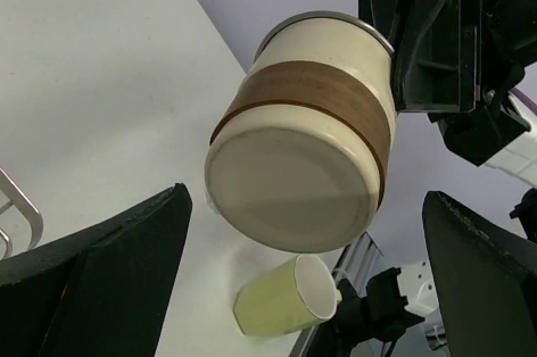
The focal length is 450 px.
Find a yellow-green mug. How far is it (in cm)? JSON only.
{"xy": [295, 298], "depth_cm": 50.1}
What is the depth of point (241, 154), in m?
0.153
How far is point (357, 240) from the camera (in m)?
0.932
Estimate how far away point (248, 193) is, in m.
0.164
